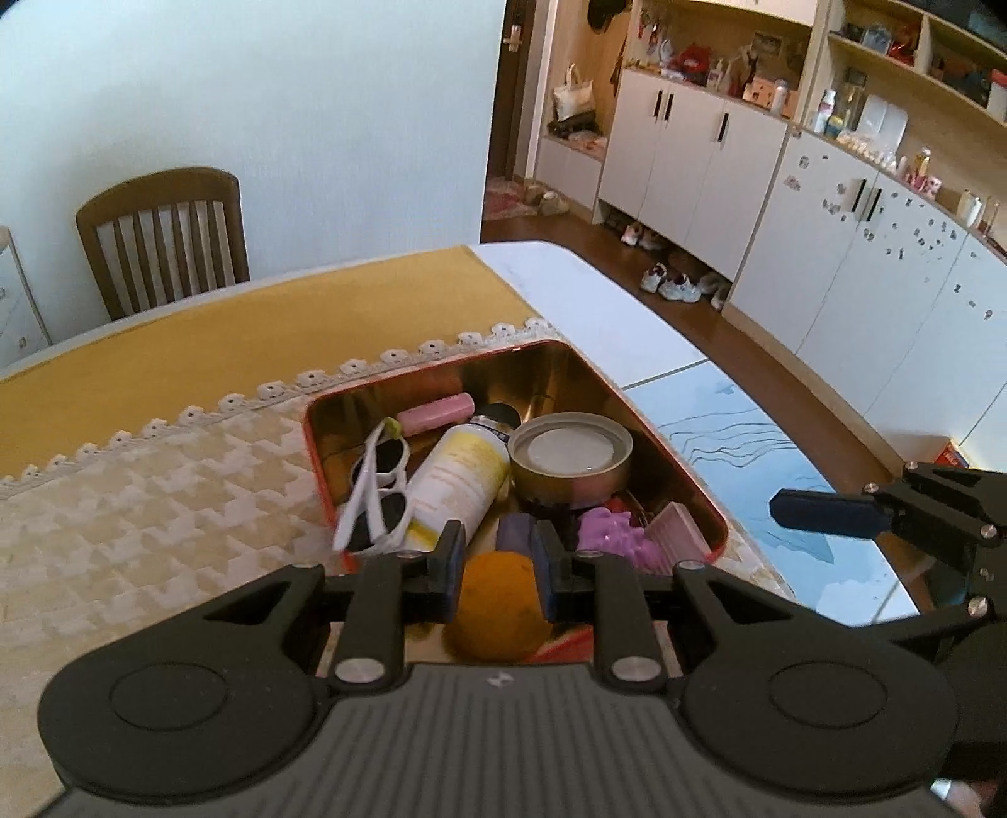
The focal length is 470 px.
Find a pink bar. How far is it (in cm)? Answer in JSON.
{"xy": [435, 413], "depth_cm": 30.0}
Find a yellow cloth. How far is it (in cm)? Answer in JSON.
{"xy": [252, 340], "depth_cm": 38.5}
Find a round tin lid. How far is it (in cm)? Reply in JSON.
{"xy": [570, 457], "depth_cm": 27.8}
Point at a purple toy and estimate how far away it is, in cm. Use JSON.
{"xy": [614, 535], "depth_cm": 23.4}
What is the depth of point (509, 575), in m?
0.206
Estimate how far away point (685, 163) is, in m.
1.858
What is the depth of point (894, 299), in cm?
123.3
